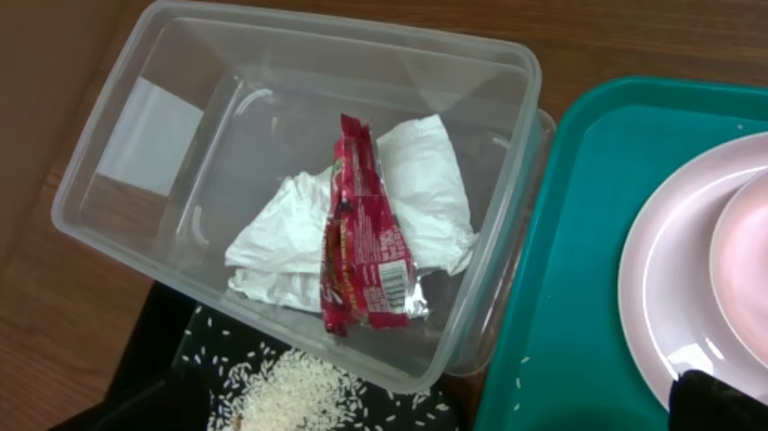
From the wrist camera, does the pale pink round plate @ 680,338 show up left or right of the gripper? Right, as far as I can tell.
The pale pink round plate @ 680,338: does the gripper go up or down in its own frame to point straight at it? Move the gripper down.
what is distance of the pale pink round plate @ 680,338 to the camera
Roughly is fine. Around 274 millimeters.
